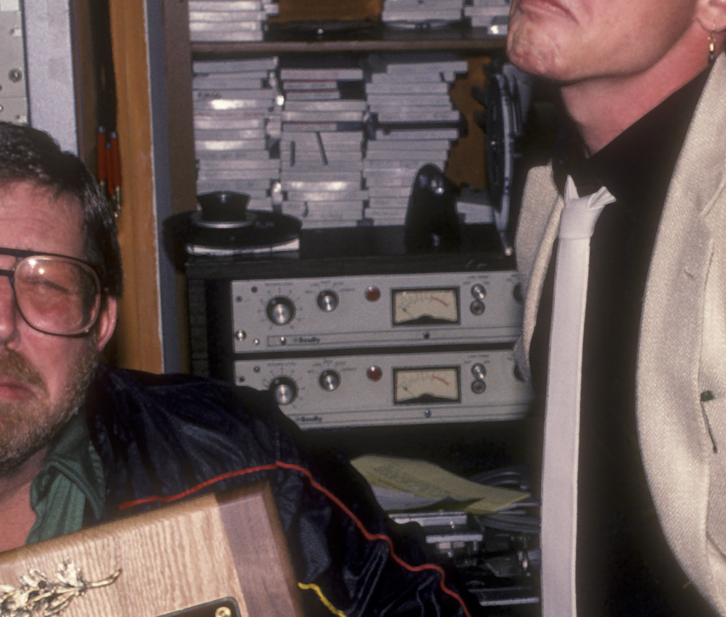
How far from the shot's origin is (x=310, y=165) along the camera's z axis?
3109 mm

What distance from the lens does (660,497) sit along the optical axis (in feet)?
3.96

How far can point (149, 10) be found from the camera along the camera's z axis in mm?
2740

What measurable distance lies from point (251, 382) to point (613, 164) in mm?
1112

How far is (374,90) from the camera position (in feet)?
10.2

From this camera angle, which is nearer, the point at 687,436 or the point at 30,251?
the point at 687,436

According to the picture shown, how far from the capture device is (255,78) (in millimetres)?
3039

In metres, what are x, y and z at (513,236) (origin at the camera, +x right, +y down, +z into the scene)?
(0.29, -0.14, 2.46)

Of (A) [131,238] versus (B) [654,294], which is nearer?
(B) [654,294]

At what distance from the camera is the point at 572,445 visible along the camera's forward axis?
1356 millimetres

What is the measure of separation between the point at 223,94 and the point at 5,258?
67.0 inches

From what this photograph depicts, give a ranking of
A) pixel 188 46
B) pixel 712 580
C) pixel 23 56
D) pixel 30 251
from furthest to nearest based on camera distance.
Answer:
pixel 188 46 > pixel 23 56 > pixel 30 251 > pixel 712 580

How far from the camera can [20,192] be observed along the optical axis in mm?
1442

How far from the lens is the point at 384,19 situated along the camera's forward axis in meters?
3.03

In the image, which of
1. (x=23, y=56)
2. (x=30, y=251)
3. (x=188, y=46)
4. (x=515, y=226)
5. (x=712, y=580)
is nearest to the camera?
(x=712, y=580)

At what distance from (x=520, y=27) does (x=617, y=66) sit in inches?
4.3

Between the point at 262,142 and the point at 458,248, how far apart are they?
0.79 meters

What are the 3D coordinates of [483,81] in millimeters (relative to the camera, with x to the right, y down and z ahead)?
(306, -577, 3235)

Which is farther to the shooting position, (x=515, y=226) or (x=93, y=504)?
(x=515, y=226)

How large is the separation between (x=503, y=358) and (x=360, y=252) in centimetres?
37

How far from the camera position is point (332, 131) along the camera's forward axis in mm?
3110

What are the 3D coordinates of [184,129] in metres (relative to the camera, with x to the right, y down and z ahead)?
(-0.42, -0.42, 2.98)

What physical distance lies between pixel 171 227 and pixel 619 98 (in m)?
1.26
